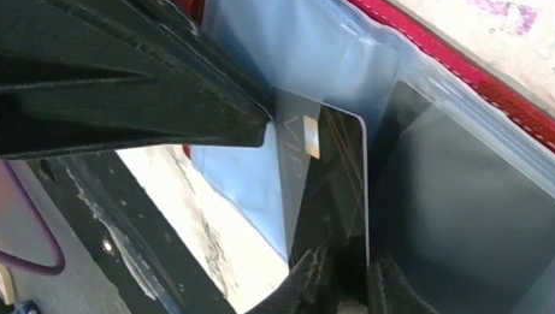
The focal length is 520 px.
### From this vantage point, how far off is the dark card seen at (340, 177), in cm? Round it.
14 centimeters

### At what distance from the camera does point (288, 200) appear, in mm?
172 millimeters

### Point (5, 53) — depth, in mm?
147 millimeters

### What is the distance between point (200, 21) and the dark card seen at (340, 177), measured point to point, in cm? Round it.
8 centimeters

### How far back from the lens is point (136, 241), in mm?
319 millimeters

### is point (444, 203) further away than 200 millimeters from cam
nope

